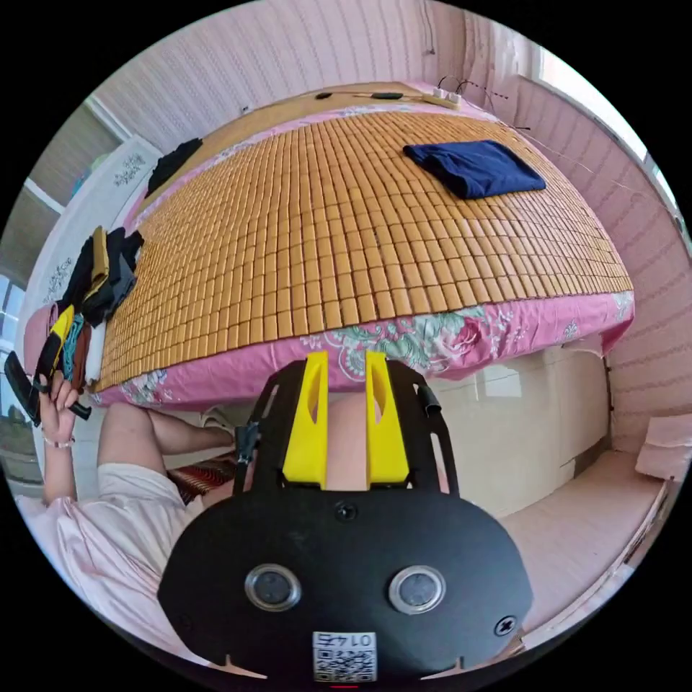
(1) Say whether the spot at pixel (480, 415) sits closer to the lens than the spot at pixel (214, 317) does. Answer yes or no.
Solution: No
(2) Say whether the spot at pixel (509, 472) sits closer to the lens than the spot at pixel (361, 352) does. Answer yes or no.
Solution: No
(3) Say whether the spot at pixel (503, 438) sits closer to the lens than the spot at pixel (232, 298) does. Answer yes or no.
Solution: No
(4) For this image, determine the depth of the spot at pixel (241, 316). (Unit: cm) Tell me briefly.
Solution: Looks like 32.3 cm.
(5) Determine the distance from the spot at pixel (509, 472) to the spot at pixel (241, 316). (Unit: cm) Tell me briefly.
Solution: I get 114.0 cm.
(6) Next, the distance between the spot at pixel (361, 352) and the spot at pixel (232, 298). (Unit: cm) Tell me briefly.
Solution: I'd say 26.3 cm.
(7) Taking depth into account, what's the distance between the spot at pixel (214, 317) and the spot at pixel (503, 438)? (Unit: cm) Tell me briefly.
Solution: Around 108.6 cm, point to point.
